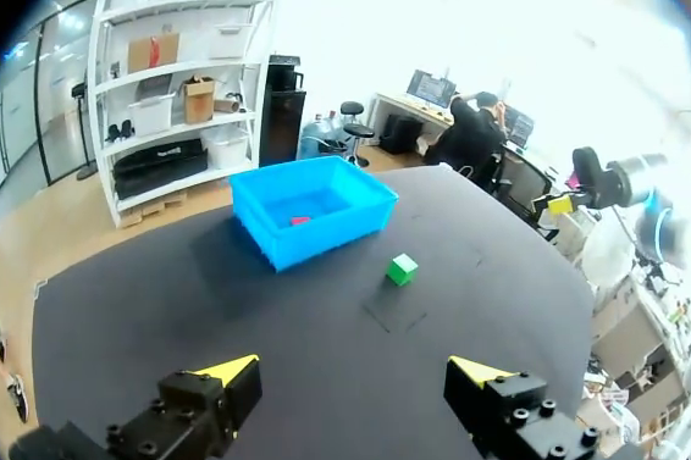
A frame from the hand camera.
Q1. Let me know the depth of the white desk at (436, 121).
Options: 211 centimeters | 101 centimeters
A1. 211 centimeters

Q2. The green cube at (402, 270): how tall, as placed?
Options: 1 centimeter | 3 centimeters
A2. 3 centimeters

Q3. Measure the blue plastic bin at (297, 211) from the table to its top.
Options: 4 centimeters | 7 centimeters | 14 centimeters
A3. 7 centimeters

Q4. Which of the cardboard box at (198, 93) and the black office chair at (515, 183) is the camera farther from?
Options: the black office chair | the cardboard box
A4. the black office chair

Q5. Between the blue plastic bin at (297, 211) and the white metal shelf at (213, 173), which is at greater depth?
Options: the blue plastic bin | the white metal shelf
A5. the white metal shelf

